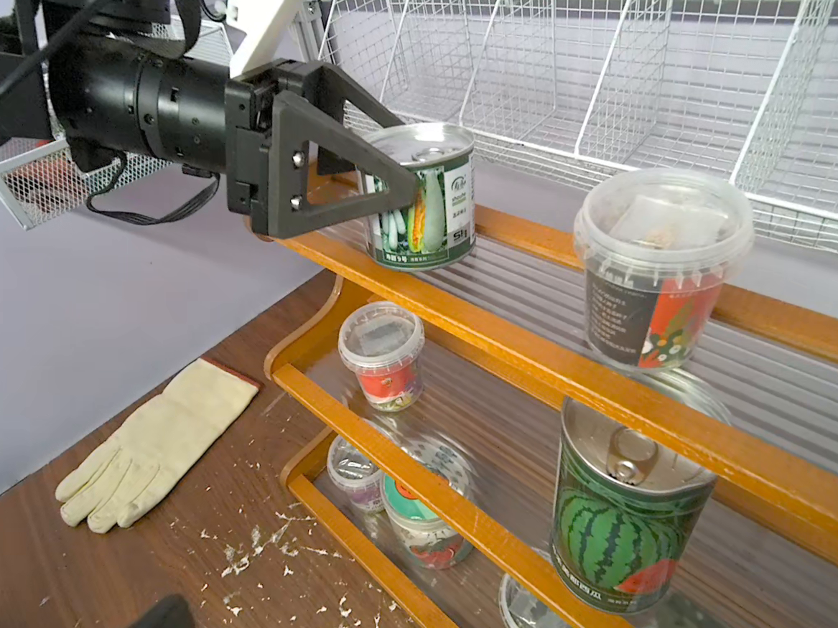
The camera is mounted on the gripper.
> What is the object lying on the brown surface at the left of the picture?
It's a cream-coloured glove.
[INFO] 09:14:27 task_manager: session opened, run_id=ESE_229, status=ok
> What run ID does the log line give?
ESE_229
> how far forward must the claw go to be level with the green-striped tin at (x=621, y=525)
Around 0.107 meters to go.
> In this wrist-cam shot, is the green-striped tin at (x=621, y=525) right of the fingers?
yep
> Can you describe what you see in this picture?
A black robotic gripper holds a can with vegetables on its label over a tiered wooden shelf of cans and plastic tubs, with a white wire rack behind it and a cream glove lying on a brown wooden surface.
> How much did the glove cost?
I can't tell the glove's price from a photo.
